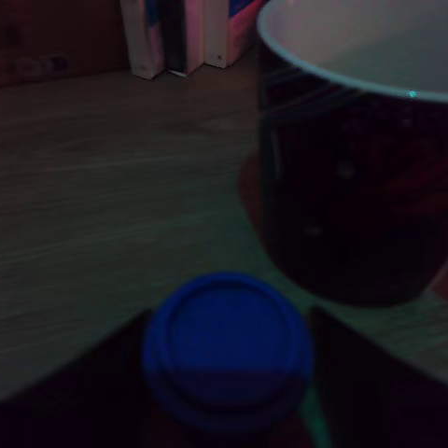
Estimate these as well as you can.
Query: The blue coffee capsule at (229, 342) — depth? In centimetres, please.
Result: I'd say 9.0 cm.
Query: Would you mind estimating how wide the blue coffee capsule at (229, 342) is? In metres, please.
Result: Roughly 0.034 m.
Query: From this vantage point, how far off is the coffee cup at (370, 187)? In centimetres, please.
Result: The camera is 10.3 cm from the coffee cup at (370, 187).
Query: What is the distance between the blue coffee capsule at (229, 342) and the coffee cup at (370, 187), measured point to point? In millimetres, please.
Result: I'd say 51 mm.
